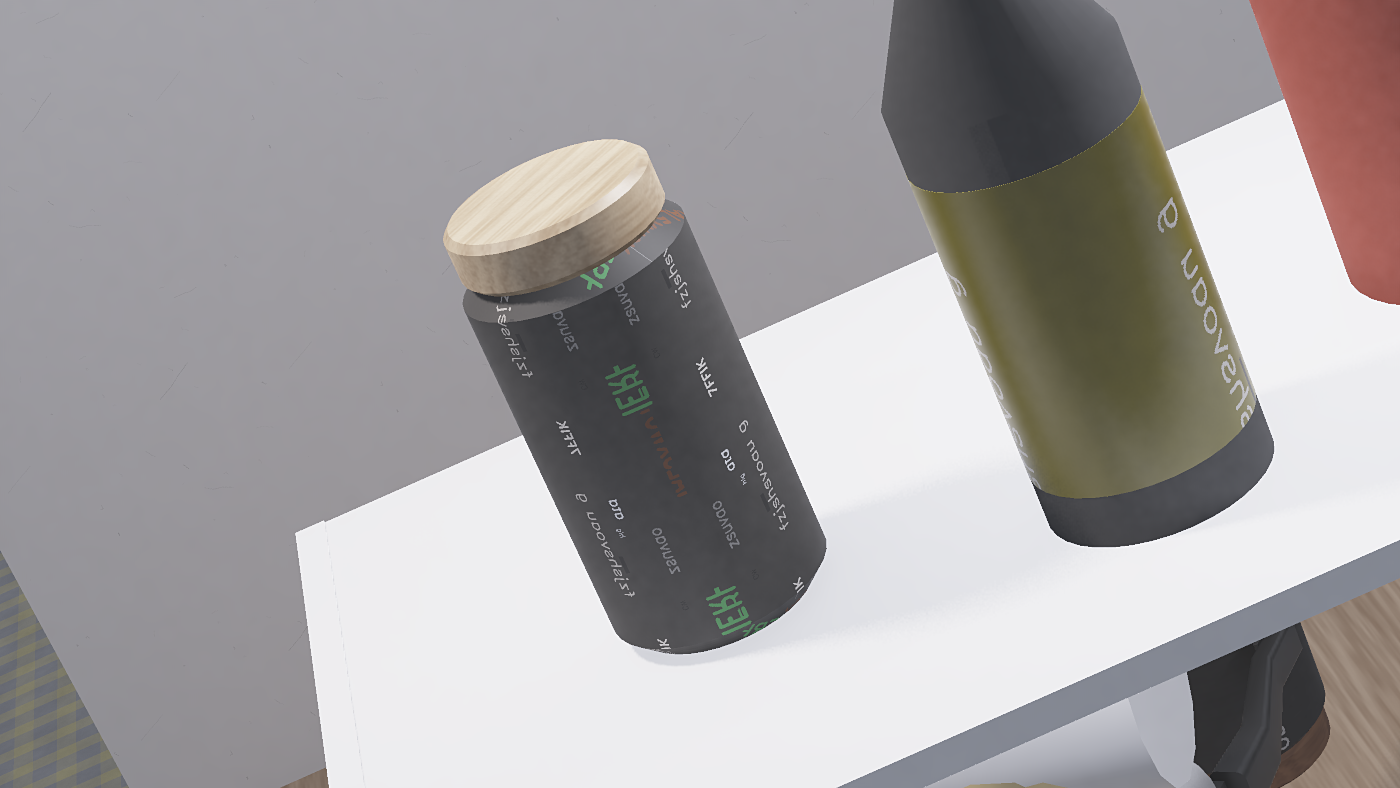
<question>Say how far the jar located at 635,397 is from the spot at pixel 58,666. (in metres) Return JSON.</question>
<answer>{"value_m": 3.75}</answer>
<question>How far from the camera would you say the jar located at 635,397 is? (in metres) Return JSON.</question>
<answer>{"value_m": 0.93}</answer>
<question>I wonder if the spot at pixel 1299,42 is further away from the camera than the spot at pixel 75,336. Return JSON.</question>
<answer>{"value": false}</answer>
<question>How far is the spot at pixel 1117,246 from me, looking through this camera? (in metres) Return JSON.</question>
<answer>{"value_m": 0.89}</answer>
